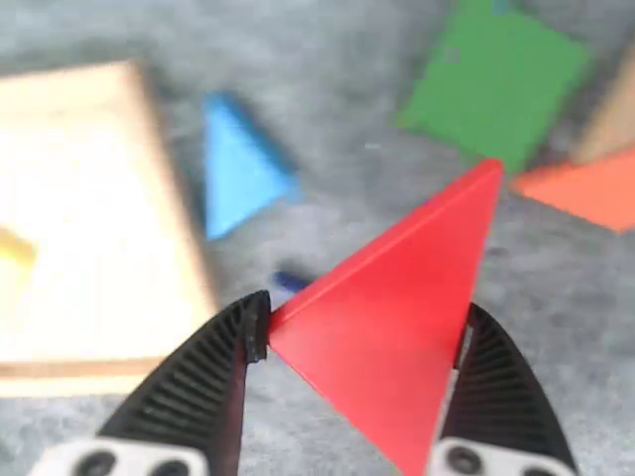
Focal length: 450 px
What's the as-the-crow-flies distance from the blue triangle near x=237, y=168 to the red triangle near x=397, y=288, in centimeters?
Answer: About 6.3 cm.
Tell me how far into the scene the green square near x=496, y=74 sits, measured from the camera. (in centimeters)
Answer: About 12.4 cm.
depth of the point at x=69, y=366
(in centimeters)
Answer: About 18.4 cm.
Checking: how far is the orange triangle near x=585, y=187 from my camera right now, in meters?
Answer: About 0.137 m.
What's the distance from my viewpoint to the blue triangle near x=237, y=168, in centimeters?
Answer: About 14.0 cm.
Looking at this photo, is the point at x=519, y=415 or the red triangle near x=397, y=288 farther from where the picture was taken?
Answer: The red triangle near x=397, y=288.
